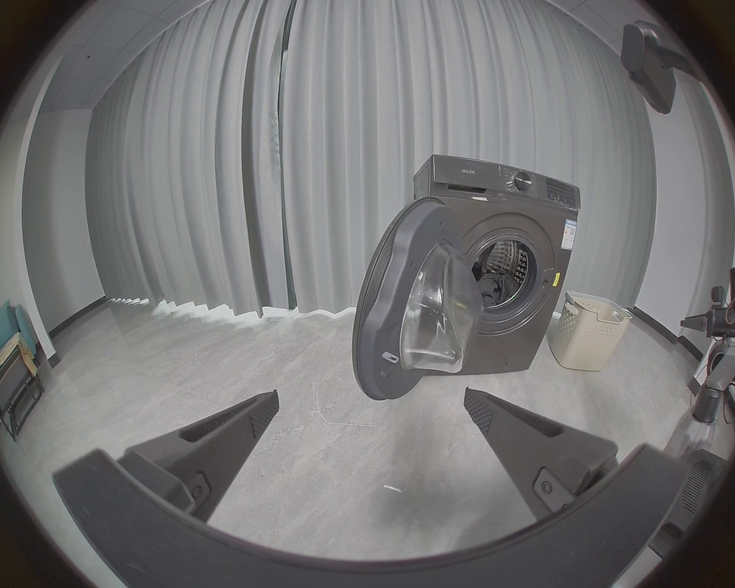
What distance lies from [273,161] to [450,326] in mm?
1210

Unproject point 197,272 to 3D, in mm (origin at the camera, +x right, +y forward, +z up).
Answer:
(-1144, 1106, 143)

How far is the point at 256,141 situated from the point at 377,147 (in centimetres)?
69.6

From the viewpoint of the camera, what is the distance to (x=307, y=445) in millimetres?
544

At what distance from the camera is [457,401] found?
2.268 ft

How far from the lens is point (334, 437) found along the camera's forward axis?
576 millimetres

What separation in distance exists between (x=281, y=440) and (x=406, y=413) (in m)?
0.45

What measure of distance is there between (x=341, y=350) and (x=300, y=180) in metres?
0.97

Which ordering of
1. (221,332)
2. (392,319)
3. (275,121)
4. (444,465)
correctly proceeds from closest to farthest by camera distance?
1. (392,319)
2. (444,465)
3. (275,121)
4. (221,332)

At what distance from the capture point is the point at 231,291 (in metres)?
1.11

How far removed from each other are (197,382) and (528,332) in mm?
1510

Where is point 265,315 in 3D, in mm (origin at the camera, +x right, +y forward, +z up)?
(-719, 1336, -155)

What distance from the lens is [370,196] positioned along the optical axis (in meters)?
1.05

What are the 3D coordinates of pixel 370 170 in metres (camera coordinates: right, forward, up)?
(0.027, 0.992, 0.683)

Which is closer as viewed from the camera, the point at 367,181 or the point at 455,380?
the point at 455,380

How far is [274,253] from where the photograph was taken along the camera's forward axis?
3.826 ft

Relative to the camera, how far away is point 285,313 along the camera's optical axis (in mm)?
1365

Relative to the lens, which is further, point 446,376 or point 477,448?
point 446,376

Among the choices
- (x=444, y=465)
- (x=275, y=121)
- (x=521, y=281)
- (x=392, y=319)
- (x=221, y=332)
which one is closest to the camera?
(x=392, y=319)

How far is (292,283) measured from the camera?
1.30 metres

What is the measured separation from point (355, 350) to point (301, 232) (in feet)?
3.39

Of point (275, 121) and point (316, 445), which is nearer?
point (316, 445)

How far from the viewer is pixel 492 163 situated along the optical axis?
18.50 inches
